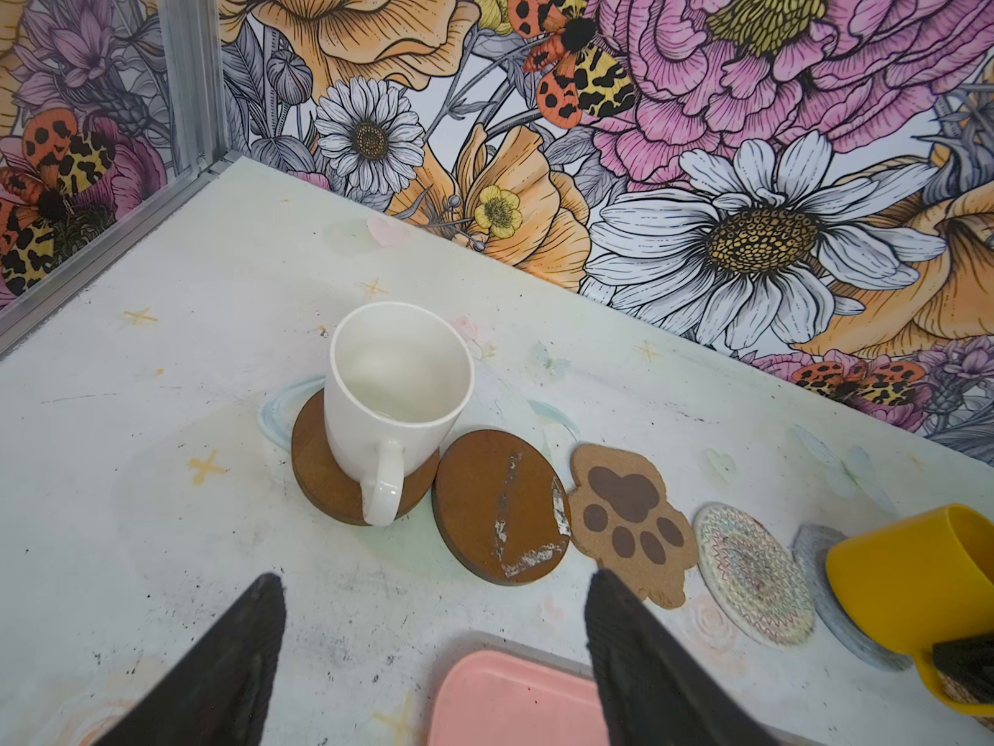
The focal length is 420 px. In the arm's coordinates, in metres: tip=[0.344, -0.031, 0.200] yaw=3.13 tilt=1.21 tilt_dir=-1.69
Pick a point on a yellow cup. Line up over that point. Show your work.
Yellow cup: at (929, 582)
Where the gripper would land: (334, 697)
Offset right in the image ≈ 0.397 m
Offset up in the image ≈ 0.062 m
Image right, in the arm's axes = (cos(yaw), sin(yaw)) = (cos(3.13), sin(3.13)) = (-1.000, 0.012)
Image up, in the arm's axes = (-sin(yaw), cos(yaw)) = (-0.012, -1.000)
Move = offset right · image right + offset up · image up = 0.397 · (-1.000, 0.012) + 0.062 · (-0.012, -1.000) = (-0.398, -0.057) m
New position = tip + move = (0.344, -0.031) + (-0.398, -0.057) = (-0.054, -0.088) m
Length of the move = √((-0.398)² + (-0.057)²) = 0.402 m
Already lined up (within 0.02 m)? 0.402 ≥ 0.02, so no
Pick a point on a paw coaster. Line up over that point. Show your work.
Paw coaster: at (624, 516)
Where the gripper would land: (334, 697)
Offset right in the image ≈ 0.215 m
Offset up in the image ≈ 0.113 m
Image right, in the arm's axes = (cos(yaw), sin(yaw)) = (cos(3.13), sin(3.13)) = (-1.000, 0.012)
Image up, in the arm's axes = (-sin(yaw), cos(yaw)) = (-0.012, -1.000)
Move = offset right · image right + offset up · image up = 0.215 · (-1.000, 0.012) + 0.113 · (-0.012, -1.000) = (-0.216, -0.110) m
New position = tip + move = (0.344, -0.031) + (-0.216, -0.110) = (0.128, -0.141) m
Length of the move = √((-0.216)² + (-0.110)²) = 0.242 m
Already lined up (within 0.02 m)? 0.242 ≥ 0.02, so no
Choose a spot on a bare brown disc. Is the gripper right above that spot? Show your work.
Bare brown disc: at (501, 510)
Where the gripper would land: (334, 697)
Offset right in the image ≈ 0.103 m
Offset up in the image ≈ 0.103 m
Image right, in the arm's axes = (cos(yaw), sin(yaw)) = (cos(3.13), sin(3.13)) = (-1.000, 0.012)
Image up, in the arm's axes = (-sin(yaw), cos(yaw)) = (-0.012, -1.000)
Move = offset right · image right + offset up · image up = 0.103 · (-1.000, 0.012) + 0.103 · (-0.012, -1.000) = (-0.104, -0.102) m
New position = tip + move = (0.344, -0.031) + (-0.104, -0.102) = (0.240, -0.133) m
Length of the move = √((-0.104)² + (-0.102)²) = 0.146 m
Lined up (within 0.02 m)? 0.146 ≥ 0.02, so no
